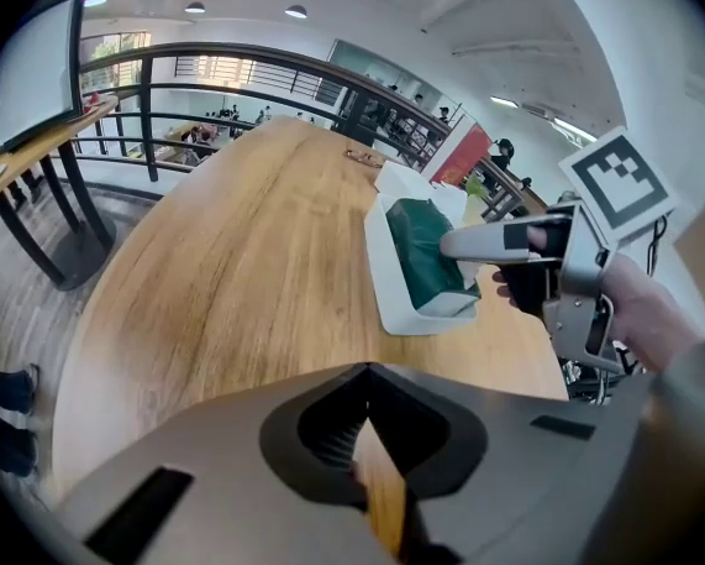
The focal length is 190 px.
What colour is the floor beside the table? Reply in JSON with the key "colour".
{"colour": "grey"}
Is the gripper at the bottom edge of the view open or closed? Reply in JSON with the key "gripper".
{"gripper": "open"}
Of the spot at (400, 304) and the spot at (450, 247), which is a longer way from the camera? Return JSON.
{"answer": "spot at (400, 304)"}
For this image, determine the depth of the spot at (319, 386). Report lengths in millimeters. Return JSON.
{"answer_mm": 79}
Distance from the spot at (400, 304) to the spot at (233, 226), in millimeters? Return JSON.
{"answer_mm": 221}
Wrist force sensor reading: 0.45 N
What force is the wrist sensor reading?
0.45 N
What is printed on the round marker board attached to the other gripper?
The marker board is square, with a black-and-white pattern.
Guess how far the spot at (233, 226) is from the lens. Report lengths in millimeters. Return JSON.
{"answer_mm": 211}
